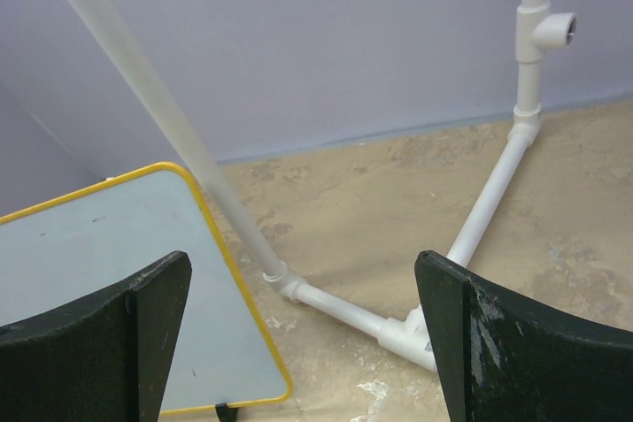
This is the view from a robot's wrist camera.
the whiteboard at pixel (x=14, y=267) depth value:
39.8 cm
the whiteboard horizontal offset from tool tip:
left 30.4 cm
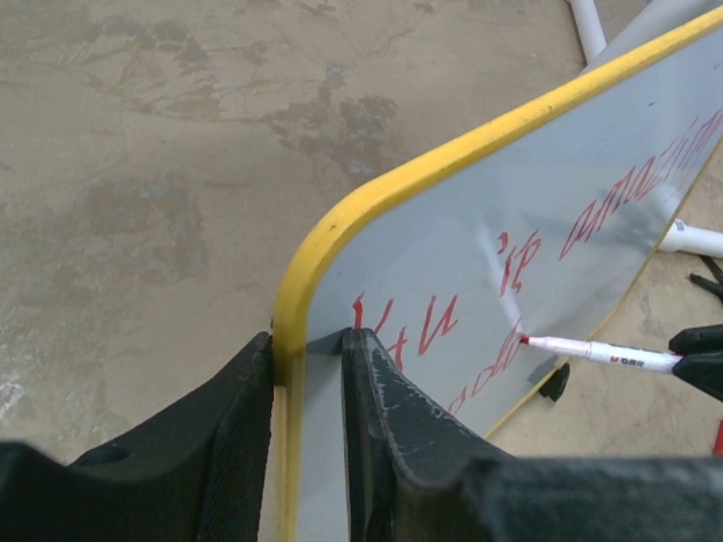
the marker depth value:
28.3 cm
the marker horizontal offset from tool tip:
right 13.1 cm
